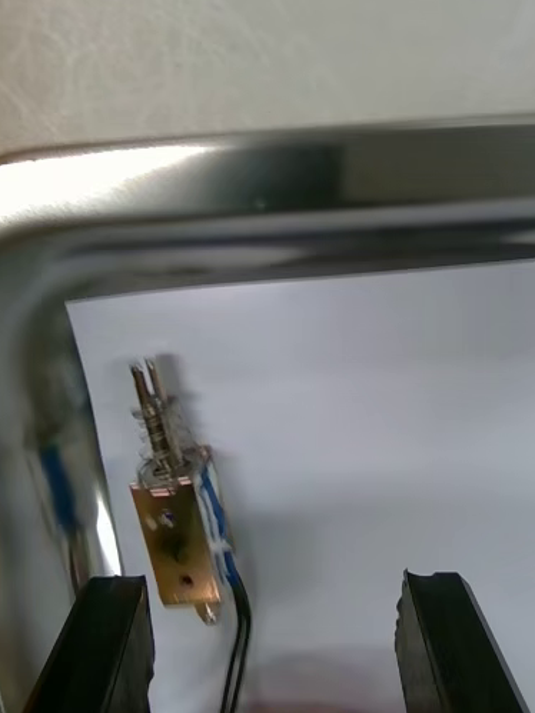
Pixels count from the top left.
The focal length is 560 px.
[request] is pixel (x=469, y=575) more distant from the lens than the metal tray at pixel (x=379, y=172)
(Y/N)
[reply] Y.
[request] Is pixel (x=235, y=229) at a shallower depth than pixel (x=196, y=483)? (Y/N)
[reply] Y.
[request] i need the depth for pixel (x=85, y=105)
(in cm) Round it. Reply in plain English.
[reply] The depth is 10 centimeters.
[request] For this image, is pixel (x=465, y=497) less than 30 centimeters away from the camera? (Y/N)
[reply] Y.
